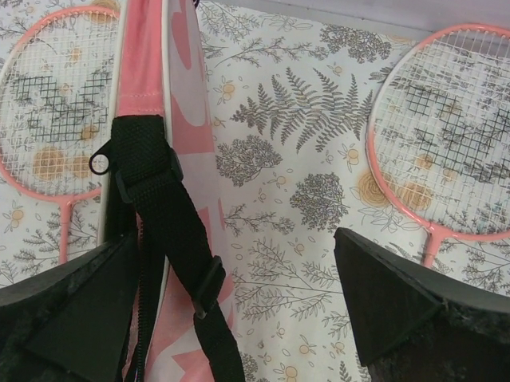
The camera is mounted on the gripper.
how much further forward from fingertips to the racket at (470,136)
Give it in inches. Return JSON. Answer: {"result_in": 7.7}
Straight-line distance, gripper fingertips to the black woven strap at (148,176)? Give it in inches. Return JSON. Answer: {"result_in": 1.8}
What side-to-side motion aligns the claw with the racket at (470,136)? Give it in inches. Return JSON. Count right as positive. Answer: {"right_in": 9.5}
